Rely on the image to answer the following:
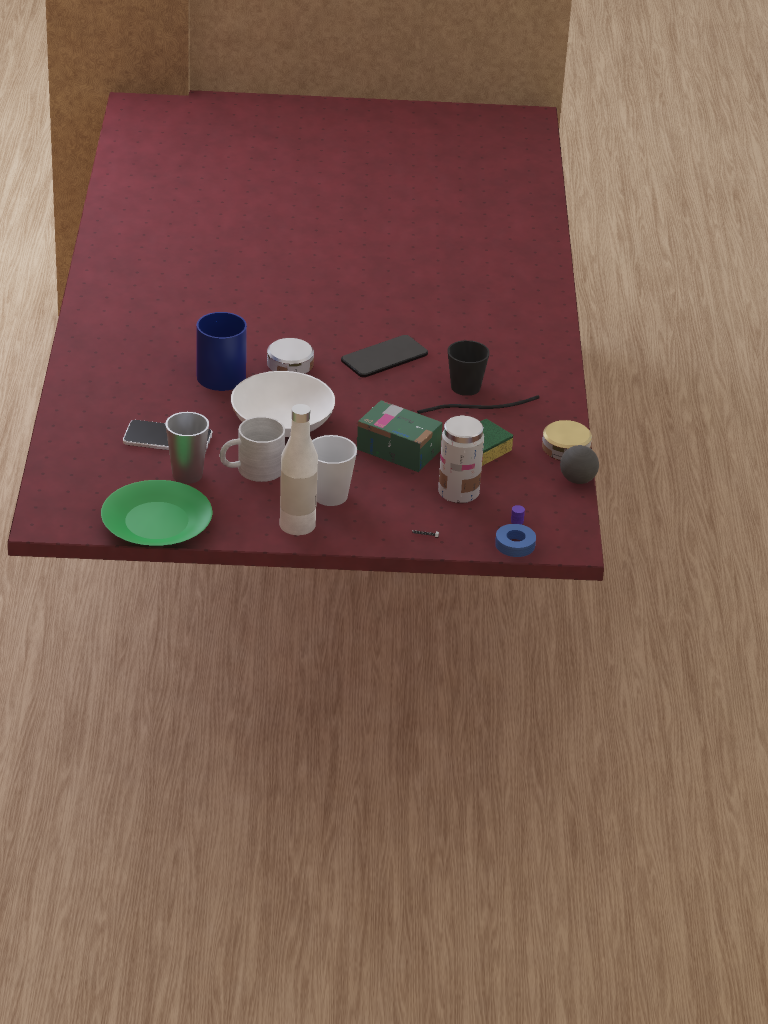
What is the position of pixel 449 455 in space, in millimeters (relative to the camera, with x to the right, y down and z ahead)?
(109, -94, 4023)

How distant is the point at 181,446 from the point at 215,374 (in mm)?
303

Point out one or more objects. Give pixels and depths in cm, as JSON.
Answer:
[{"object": "cup", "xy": [467, 366], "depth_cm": 429.8}, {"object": "can", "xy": [564, 437], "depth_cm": 419.1}]

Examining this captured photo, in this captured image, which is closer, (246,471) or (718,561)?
(246,471)

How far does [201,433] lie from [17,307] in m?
1.76

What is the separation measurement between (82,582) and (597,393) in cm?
133.1

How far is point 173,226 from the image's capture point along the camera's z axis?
4791 mm

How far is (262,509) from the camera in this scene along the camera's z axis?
4.04m

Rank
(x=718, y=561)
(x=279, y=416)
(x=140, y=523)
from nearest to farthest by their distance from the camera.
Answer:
(x=140, y=523), (x=279, y=416), (x=718, y=561)

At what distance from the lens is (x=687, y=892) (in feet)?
13.82

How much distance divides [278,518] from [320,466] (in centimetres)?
11.4

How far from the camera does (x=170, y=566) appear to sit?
4.89m

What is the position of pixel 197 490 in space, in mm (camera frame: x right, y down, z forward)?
(-312, -36, 4039)

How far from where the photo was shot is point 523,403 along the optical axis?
4.33 metres

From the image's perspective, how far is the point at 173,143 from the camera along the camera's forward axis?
5.07 m

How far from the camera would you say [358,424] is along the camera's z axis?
416.1cm

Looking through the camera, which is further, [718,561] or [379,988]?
[718,561]

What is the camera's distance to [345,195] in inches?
193.88
